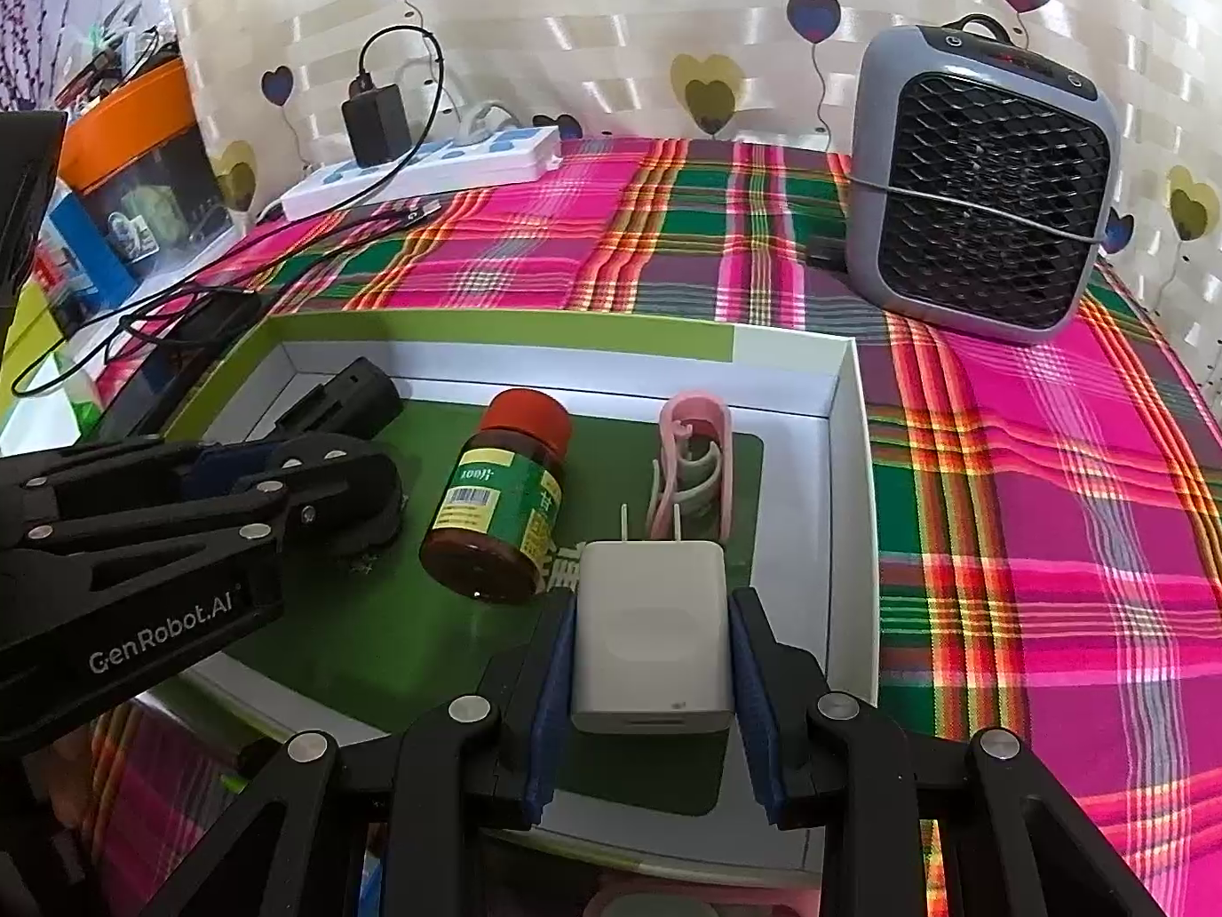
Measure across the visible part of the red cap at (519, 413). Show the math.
Physical size ≈ 2.5 cm
Edges: (490, 404), (571, 431)
Size in pixels = √((571 − 490)² + (431 − 404)²) = 85 px
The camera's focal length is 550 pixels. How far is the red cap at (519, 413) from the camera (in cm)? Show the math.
Distance = focal length × physical size ÷ size in pixels = 550 × 2.5 ÷ 85 = 16.2 cm
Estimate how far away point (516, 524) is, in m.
0.127
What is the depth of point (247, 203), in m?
0.388
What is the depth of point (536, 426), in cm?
14.8
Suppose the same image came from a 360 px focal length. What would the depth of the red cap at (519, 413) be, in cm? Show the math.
Distance = focal length × physical size ÷ size in pixels = 360 × 2.5 ÷ 85 = 10.6 cm
